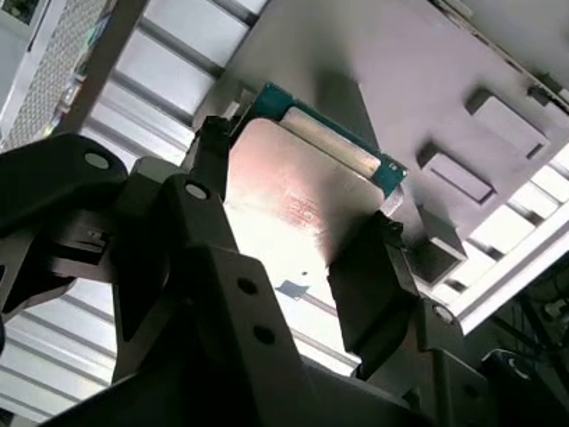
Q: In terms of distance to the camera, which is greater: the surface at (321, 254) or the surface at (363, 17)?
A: the surface at (363, 17)
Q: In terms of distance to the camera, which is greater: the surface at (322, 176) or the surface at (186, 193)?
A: the surface at (322, 176)
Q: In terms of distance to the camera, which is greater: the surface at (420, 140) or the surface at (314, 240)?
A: the surface at (420, 140)
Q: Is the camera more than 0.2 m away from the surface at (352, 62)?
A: yep
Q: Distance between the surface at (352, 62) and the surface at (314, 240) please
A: 0.231 m
